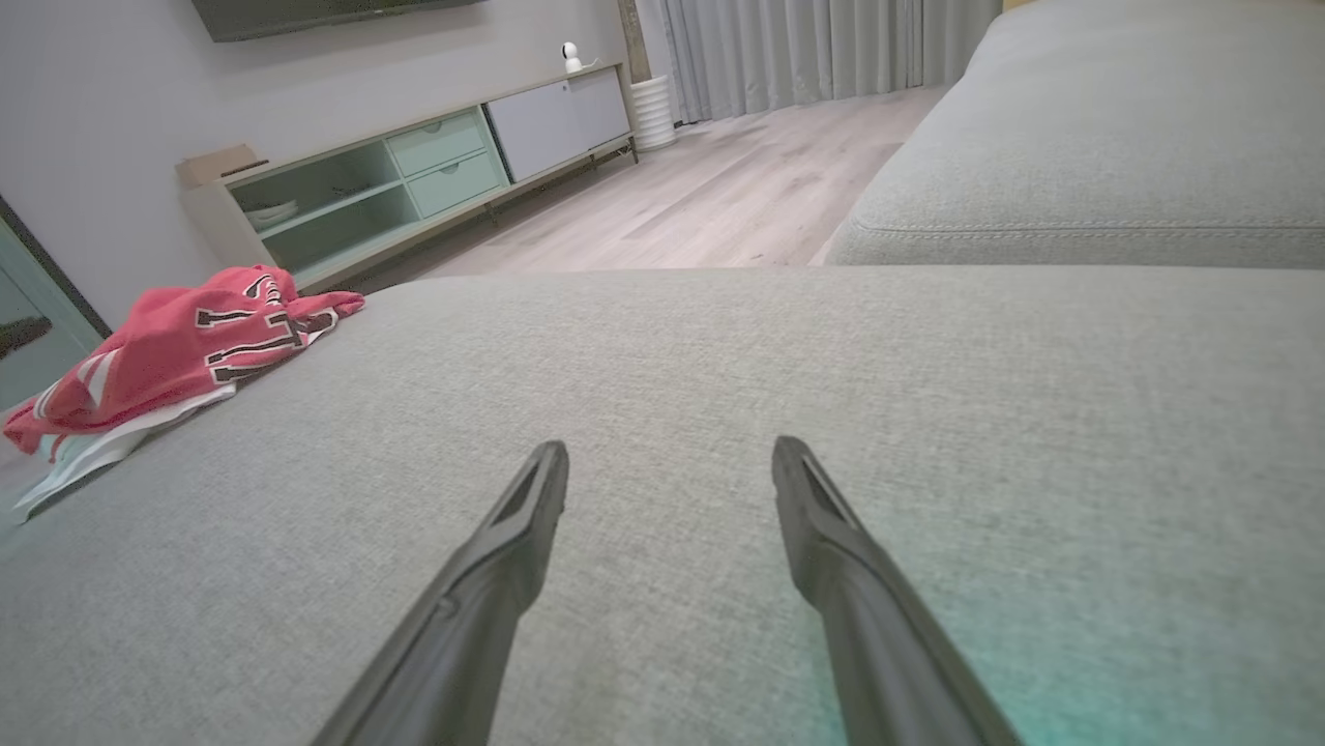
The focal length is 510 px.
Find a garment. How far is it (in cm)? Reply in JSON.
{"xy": [176, 346], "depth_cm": 29.4}
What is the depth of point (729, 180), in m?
2.022
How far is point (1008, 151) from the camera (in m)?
0.394
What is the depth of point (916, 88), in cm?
278.5
